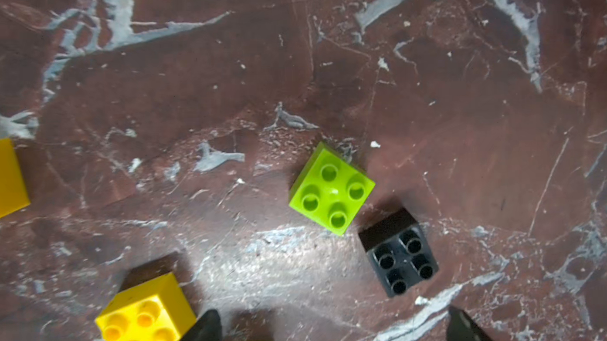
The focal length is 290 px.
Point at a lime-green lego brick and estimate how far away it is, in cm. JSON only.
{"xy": [333, 189], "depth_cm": 14.6}
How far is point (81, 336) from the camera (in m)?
0.16
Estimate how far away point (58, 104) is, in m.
0.14
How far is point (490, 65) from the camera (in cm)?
16.2
